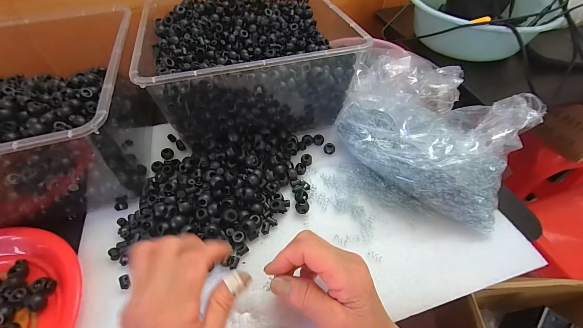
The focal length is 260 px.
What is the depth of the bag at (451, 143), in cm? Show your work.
Opposite edges: (355, 68), (521, 147)
True size ≈ 24.6 cm
Size in the image = sqrt((521 - 355)^2 + (147 - 68)^2) = 184 px
Distance from the camera = focal length * true size / size in the image = 260 * 24.6 / 184 = 34.8 cm
